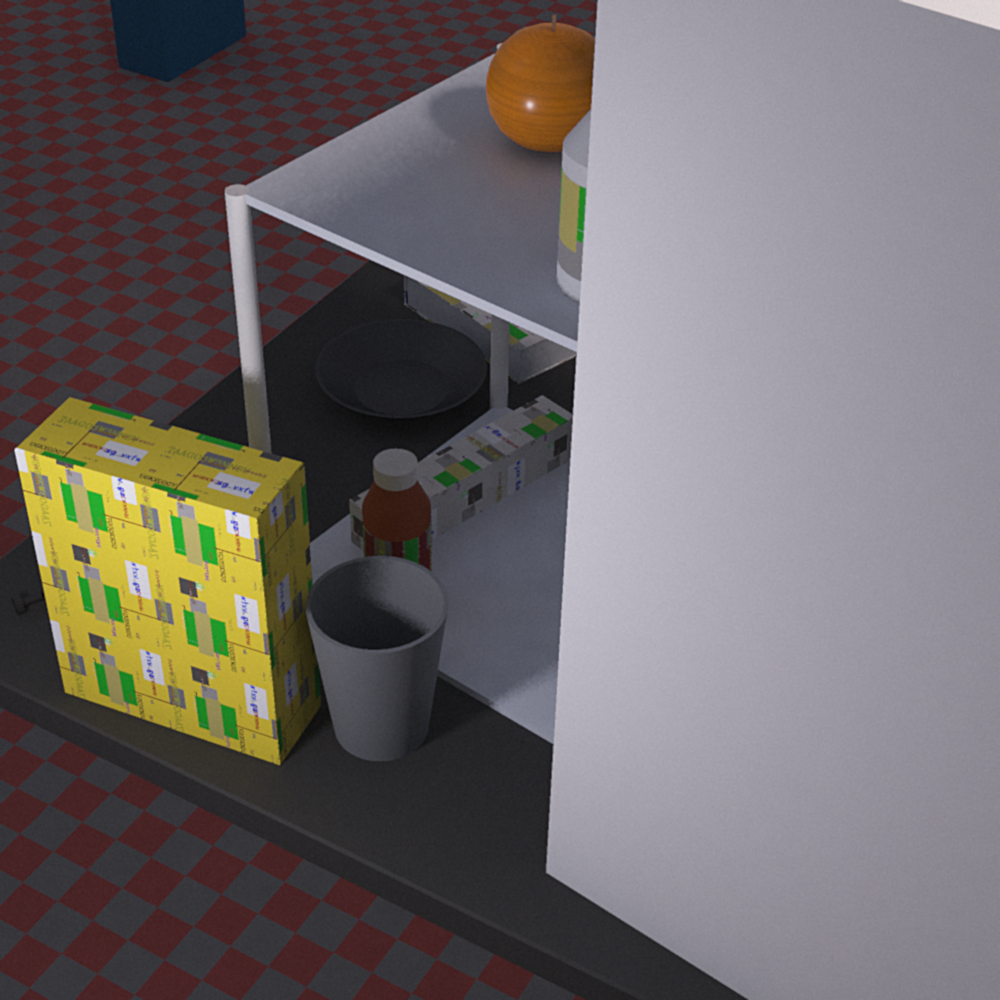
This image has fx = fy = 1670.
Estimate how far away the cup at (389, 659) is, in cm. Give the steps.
True size ≈ 13.2 cm
Edges: (365, 557), (412, 751)
Size in pixels = √((412 − 365)² + (751 − 557)²) = 200 px
Distance from the camera = focal length × true size / size in pixels = 1670 × 13.2 / 200 = 110.2 cm
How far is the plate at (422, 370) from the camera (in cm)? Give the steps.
True size ≈ 14.4 cm
Edges: (315, 370), (486, 370)
Size in pixels = 486 − 315 = 171 px
Distance from the camera = focal length × true size / size in pixels = 1670 × 14.4 / 171 = 140.6 cm
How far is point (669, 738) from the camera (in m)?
0.895
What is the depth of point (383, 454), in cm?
114.5
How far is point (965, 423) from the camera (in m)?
0.673
